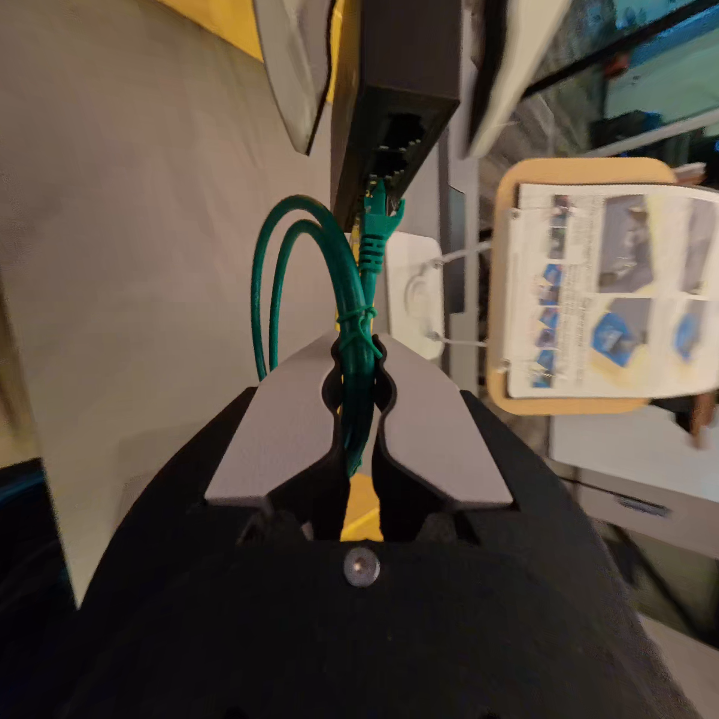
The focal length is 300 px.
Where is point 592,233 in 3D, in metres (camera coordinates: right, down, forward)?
(0.308, -0.166, 0.399)

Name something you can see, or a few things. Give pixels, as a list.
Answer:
- yellow plug (354, 237)

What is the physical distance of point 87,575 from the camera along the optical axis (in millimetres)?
240

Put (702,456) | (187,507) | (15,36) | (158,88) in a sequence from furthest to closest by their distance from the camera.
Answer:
(702,456) → (158,88) → (15,36) → (187,507)

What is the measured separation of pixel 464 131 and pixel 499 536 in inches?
31.27

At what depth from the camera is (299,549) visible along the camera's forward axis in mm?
51

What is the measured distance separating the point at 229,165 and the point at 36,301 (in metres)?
0.200

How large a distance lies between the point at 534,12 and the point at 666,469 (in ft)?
17.136

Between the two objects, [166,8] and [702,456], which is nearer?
[166,8]

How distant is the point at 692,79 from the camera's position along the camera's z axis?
3.822 meters

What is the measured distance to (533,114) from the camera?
2958 millimetres

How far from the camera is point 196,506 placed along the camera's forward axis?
61mm

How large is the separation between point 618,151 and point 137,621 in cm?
453.1

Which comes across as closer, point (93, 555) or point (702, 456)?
point (93, 555)

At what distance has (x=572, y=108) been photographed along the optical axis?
13.174 feet

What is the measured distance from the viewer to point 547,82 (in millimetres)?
1408

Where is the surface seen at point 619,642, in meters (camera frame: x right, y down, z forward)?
(0.039, 0.042, 0.045)

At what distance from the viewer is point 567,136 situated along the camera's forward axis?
3.943m
